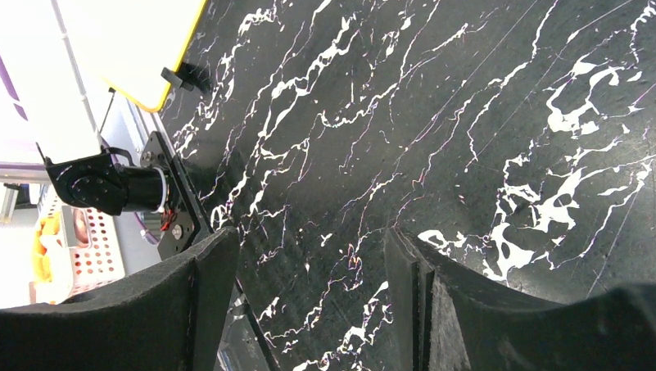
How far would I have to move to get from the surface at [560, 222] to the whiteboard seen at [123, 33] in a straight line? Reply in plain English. ~51.9 cm
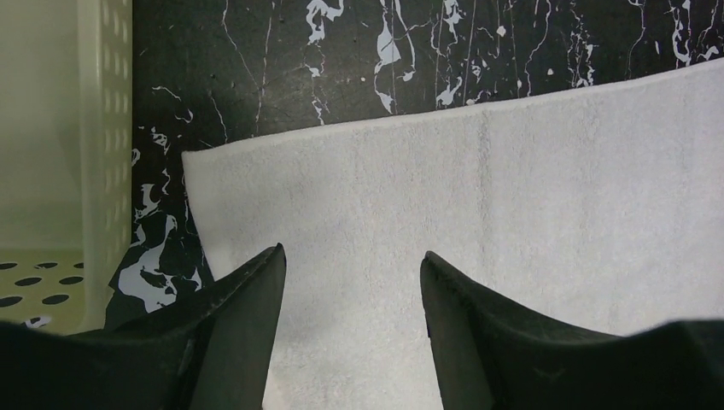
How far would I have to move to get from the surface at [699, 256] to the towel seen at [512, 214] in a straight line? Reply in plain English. ~23.3 cm
